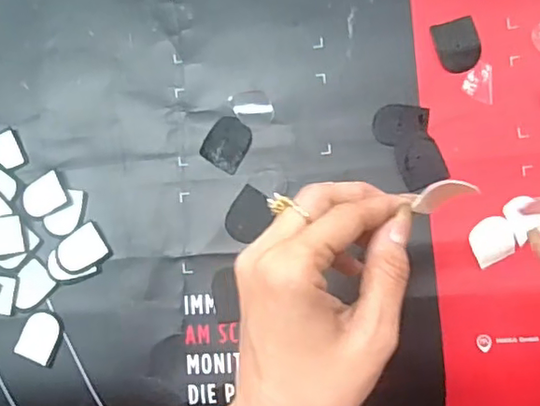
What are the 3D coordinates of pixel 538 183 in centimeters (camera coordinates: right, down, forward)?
(16.5, -1.2, 35.4)

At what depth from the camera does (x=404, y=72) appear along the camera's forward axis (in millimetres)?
369

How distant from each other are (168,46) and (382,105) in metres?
0.15

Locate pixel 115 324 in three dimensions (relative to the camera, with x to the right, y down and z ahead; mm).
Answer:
(-100, 78, 368)

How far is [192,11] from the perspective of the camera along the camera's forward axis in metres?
0.39

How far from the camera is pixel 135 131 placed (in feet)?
1.24

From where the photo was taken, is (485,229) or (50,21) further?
(50,21)

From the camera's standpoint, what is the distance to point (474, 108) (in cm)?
36.2

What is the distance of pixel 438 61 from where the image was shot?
0.37 m

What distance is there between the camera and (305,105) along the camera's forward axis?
374 mm

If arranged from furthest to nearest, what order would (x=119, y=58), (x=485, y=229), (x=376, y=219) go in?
(x=119, y=58), (x=485, y=229), (x=376, y=219)

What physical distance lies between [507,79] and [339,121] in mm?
108

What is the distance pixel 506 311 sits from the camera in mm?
345

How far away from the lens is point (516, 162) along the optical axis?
1.171 feet

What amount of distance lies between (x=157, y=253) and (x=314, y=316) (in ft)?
0.55

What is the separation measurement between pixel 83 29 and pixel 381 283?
0.27 m

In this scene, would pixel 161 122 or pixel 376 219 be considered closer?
pixel 376 219

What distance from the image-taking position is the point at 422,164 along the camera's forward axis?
0.36 meters

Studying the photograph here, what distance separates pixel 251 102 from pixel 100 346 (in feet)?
0.61

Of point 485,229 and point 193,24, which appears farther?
point 193,24

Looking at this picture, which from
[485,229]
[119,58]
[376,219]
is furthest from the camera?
[119,58]

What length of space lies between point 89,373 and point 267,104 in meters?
0.21

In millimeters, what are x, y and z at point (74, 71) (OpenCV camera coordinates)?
(-132, -88, 385)
